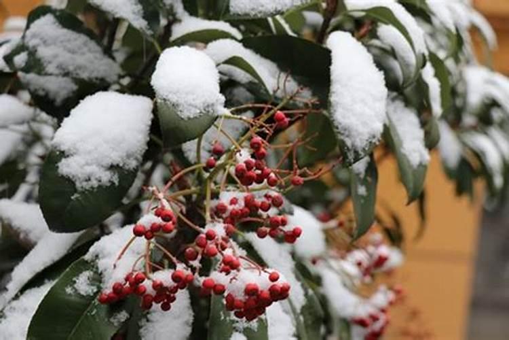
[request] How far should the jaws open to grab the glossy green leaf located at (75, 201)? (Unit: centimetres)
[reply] I'd put it at 3.7 cm.
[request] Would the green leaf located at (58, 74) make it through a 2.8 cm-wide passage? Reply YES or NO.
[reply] NO
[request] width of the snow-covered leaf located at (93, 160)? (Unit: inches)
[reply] It's about 1.6 in across.
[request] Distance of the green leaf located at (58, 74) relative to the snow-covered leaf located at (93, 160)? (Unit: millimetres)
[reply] Best guess: 80 mm.
